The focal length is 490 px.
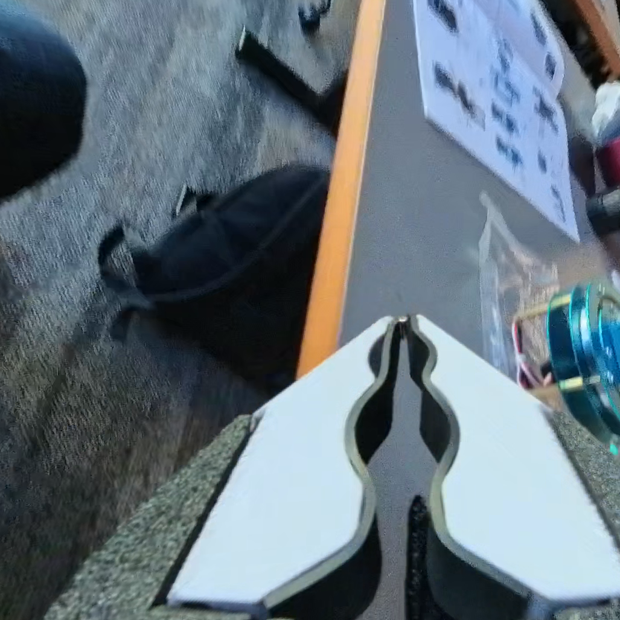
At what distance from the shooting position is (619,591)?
5.3 centimetres

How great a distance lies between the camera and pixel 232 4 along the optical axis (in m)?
1.489

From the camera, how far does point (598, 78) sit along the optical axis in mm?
1192

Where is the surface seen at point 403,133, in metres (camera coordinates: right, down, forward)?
(0.072, -0.123, 0.357)

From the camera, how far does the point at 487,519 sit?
66 mm

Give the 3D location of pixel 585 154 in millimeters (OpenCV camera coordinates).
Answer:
(399, -220, 661)

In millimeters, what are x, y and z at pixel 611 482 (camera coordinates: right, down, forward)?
(49, 28, 68)

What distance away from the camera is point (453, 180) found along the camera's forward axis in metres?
0.383

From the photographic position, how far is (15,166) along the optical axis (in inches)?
13.69

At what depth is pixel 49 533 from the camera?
805 millimetres

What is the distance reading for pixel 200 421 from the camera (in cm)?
100.7

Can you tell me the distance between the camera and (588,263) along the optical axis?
54.2 centimetres
